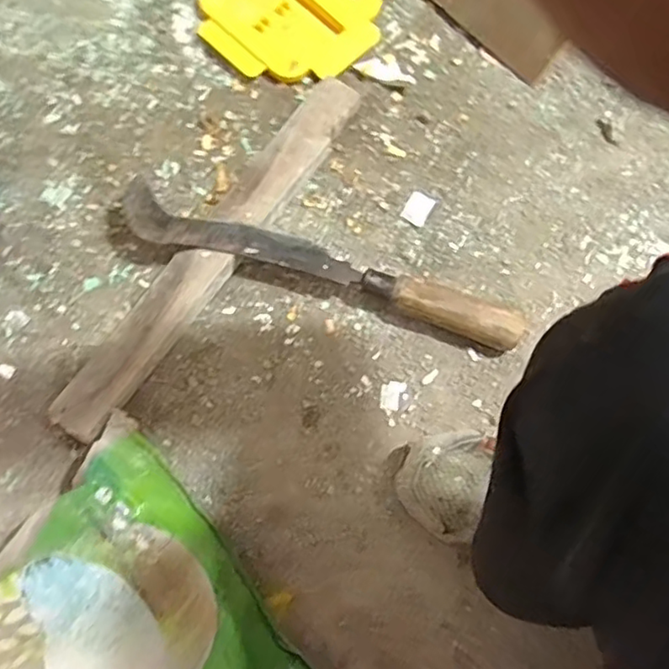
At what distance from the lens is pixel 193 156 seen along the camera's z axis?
2.303 feet

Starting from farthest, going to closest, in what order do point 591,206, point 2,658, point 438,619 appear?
point 591,206
point 438,619
point 2,658

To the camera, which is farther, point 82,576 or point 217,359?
point 217,359

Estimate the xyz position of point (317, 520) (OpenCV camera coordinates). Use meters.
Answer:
(-0.017, 0.185, 0.604)

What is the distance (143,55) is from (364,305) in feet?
1.308

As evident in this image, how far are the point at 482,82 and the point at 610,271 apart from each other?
263mm

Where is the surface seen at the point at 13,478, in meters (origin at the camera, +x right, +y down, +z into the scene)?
(-0.320, 0.143, 0.599)

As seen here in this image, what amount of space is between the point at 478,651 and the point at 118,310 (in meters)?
0.495

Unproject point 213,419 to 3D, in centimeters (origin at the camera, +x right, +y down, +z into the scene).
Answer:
(-12.3, 8.6, 61.6)

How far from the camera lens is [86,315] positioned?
2.129 ft

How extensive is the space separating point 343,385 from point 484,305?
162mm

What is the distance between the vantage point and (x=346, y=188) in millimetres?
689

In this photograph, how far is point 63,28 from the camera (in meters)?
0.750

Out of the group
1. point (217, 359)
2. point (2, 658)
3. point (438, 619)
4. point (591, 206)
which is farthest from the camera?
point (591, 206)

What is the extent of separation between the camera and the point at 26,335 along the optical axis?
0.638 metres

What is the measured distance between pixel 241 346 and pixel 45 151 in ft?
1.051

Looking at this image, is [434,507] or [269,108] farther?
[269,108]

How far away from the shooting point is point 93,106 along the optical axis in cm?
71.6

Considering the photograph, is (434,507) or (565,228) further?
(565,228)

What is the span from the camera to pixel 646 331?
18.9 cm

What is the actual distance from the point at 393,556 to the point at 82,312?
0.408m

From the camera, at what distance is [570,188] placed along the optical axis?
0.701 metres

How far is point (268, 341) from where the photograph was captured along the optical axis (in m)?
0.638
